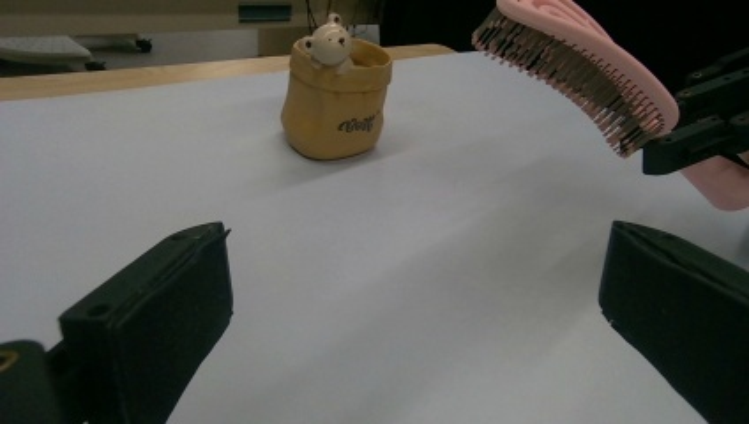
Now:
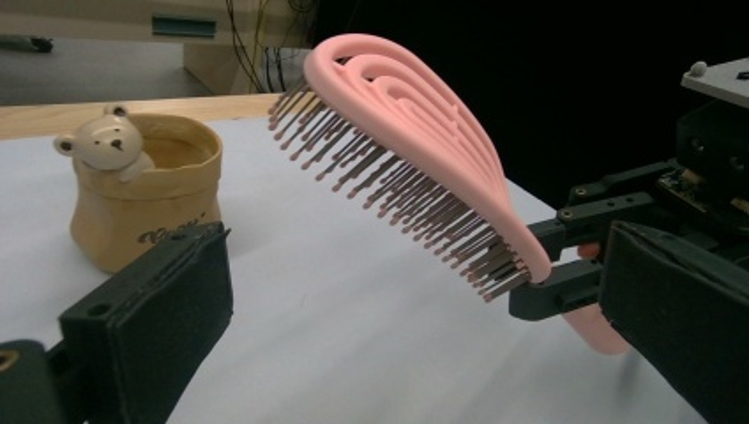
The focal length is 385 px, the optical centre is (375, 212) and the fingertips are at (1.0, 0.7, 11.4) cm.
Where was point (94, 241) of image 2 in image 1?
[303, 131]
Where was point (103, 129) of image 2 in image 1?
[332, 31]
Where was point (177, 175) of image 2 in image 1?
[370, 73]
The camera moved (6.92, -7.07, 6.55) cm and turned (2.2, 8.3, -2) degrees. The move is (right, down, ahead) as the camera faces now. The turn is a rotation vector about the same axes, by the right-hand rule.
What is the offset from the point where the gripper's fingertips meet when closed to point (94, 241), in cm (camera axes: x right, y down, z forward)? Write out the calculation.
In image 1: (303, 131)
Lens distortion: small
Corrected for the turn = (303, 131) rotated by (-2.2, -8.3, 2) degrees = (247, 140)
Disparity in x = 247 - 94 = 153 px
Pixels from centre = 247 - 375 = -128 px
Depth = (focal length · move right - pixels from centre · move ahead) / disparity = (385 · 6.92 - (-128) · 6.55) / 153 = (2664.2 - (-838.4)) / 153 = 3502.6 / 153 = 22.9 cm
Right of the camera ≈ -16.9 cm
Down from the camera ≈ 1.7 cm
Offset = (right, down, depth) - fingertips = (-16.9, 1.7, 22.9) - (1.0, 0.7, 11.4) = (-17.9, 1.0, 11.5) cm
Between the fingers? no
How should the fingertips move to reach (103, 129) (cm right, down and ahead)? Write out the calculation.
In image 1: (332, 31)
Lens distortion: small
Corrected for the turn = (332, 31) rotated by (-2.2, -8.3, 2) degrees = (282, 42)
Disparity in x = 282 - 103 = 179 px
Pixels from centre = 282 - 375 = -93 px
Depth = (focal length · move right - pixels from centre · move ahead) / disparity = (385 · 6.92 - (-93) · 6.55) / 179 = (2664.2 - (-609.15)) / 179 = 3273.35 / 179 = 18.3 cm
Right of the camera ≈ -13.1 cm
Down from the camera ≈ -4.0 cm
Offset = (right, down, depth) - fingertips = (-13.1, -4.0, 18.3) - (1.0, 0.7, 11.4) = (-14.1, -4.7, 6.9) cm
Between the fingers? no
